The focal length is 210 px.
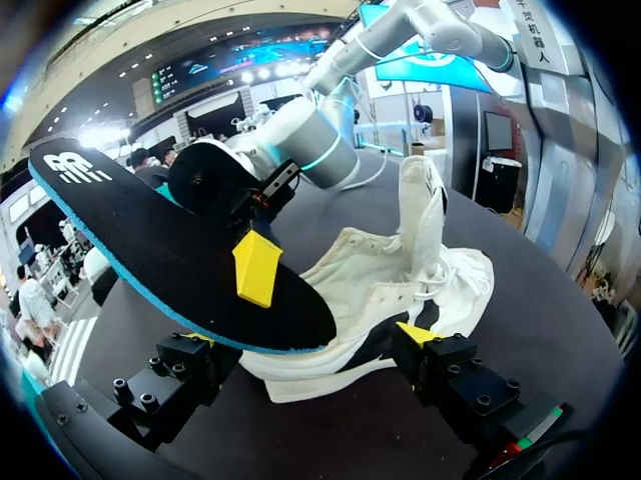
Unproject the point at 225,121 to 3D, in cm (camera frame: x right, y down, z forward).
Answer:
(-262.2, -351.0, 484.5)

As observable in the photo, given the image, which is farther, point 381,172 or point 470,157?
point 470,157

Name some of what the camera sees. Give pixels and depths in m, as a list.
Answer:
- shoe (390, 300): 0.126 m

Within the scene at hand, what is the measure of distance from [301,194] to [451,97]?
1743 mm

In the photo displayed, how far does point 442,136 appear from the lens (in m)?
1.783

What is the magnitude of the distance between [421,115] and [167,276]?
3.210 meters

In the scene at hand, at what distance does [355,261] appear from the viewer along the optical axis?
0.178 metres

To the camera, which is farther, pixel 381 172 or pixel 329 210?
pixel 381 172

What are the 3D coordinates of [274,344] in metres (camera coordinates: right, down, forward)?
(-0.021, 0.049, 0.095)

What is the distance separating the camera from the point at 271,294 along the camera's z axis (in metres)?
0.115

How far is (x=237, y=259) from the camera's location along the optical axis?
11.6 cm

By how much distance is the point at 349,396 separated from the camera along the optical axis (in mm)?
159

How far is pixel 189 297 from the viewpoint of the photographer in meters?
0.075

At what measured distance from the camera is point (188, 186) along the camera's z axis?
0.516 ft

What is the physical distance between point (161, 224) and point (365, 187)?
539 mm

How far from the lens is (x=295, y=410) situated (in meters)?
0.154

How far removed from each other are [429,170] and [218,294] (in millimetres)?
144

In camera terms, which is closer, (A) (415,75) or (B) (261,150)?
(B) (261,150)
